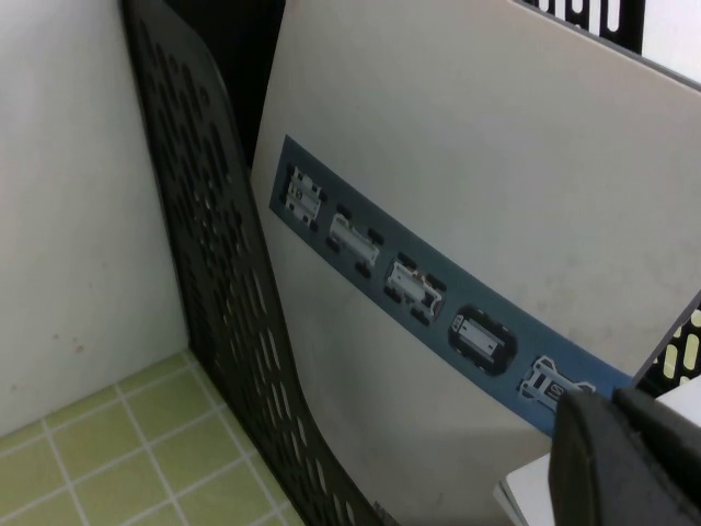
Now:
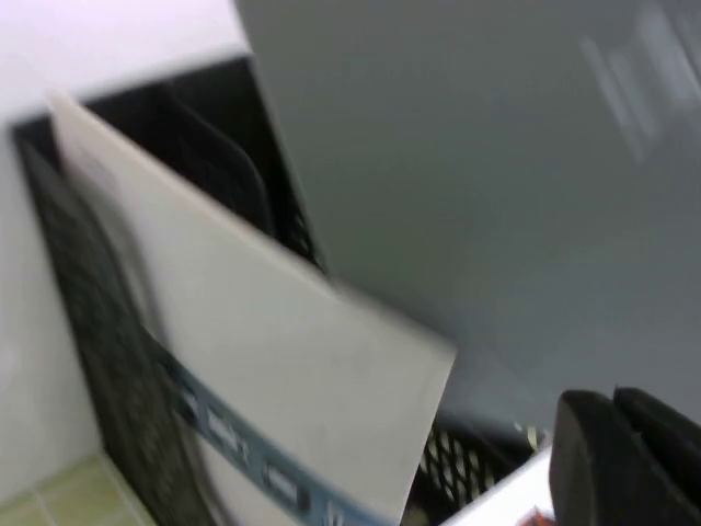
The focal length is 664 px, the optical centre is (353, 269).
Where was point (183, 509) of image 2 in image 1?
[276, 409]
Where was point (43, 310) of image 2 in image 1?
[132, 185]
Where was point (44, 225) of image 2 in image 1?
[136, 77]
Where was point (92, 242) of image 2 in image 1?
[193, 82]
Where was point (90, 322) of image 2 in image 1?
[183, 196]
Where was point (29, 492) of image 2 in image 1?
[112, 386]
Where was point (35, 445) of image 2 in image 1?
[120, 336]
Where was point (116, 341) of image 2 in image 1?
[213, 214]
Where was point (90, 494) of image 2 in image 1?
[175, 392]
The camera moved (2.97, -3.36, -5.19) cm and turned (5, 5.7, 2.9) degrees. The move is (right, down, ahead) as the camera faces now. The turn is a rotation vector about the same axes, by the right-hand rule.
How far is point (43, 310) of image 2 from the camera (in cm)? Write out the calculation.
Match in image 1: (132, 185)
Lens distortion: small
Corrected for the turn = (132, 185) rotated by (-5, -5.7, -2.9) degrees = (55, 255)
Disparity in y = 255 - 310 = -55 px
Pixels from centre = 255 - 269 = -14 px
Depth = (focal length × move down - pixels from centre × move ahead) / disparity = (664 × (-3.36) - (-14) × (-5.19)) / (-55) = (-2231.04 - 72.66) / (-55) = -2303.7 / (-55) = 41.9 cm
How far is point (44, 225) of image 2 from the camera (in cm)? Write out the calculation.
Match in image 1: (136, 77)
Lens distortion: small
Corrected for the turn = (136, 77) rotated by (-5, -5.7, -2.9) degrees = (57, 145)
Disparity in y = 145 - 225 = -80 px
Pixels from centre = 145 - 269 = -124 px
Depth = (focal length × move down - pixels from centre × move ahead) / disparity = (664 × (-3.36) - (-124) × (-5.19)) / (-80) = (-2231.04 - 643.56) / (-80) = -2874.6 / (-80) = 35.9 cm
